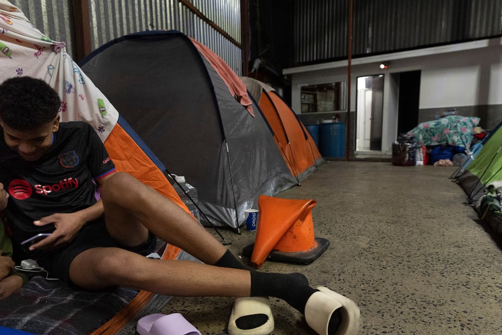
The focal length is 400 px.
spatial distance the black sock on foot near (283, 287) to the purple foam slipper near (168, 331): 13.0 inches
depth to the black sock on foot near (283, 287): 45.0 inches
closest between the orange traffic cone and the purple foam slipper near (168, 331): the purple foam slipper
the point at (13, 101) z-depth: 46.2 inches
sensor-to-white foam slide sandal near (325, 311) distance: 41.5 inches
